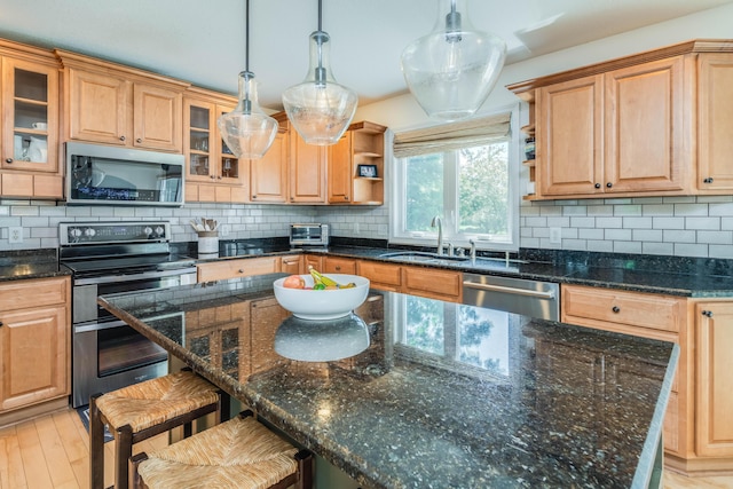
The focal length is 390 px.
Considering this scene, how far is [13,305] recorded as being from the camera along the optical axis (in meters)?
2.29

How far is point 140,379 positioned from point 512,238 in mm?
2930

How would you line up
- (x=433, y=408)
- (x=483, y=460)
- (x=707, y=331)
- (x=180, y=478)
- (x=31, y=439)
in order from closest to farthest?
(x=483, y=460) → (x=433, y=408) → (x=180, y=478) → (x=707, y=331) → (x=31, y=439)

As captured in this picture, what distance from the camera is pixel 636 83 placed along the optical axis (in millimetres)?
2244

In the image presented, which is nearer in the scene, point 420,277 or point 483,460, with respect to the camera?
point 483,460

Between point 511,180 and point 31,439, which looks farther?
point 511,180

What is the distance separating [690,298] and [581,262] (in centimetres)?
90

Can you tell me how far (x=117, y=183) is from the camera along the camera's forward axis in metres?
2.91

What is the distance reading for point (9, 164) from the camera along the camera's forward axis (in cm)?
250

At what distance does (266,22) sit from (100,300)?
5.99ft

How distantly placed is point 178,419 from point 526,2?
101 inches

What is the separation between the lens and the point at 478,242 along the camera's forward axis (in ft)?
10.8

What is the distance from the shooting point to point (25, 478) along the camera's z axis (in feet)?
6.16

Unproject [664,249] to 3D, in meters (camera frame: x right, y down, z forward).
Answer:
(1.85, 0.03, 2.43)

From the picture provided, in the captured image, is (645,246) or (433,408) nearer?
(433,408)

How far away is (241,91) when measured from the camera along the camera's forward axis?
1.78 meters

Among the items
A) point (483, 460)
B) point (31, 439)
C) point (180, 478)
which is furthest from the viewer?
point (31, 439)

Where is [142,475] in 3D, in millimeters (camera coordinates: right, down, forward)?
(-534, 552, 935)

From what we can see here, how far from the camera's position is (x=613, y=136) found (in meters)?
2.33

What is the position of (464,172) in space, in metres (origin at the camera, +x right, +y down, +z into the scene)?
(0.86, -0.64, 3.45)

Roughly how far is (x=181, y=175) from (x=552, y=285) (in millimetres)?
2876

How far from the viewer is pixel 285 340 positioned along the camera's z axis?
1.13 m

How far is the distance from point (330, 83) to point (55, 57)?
2.41 m
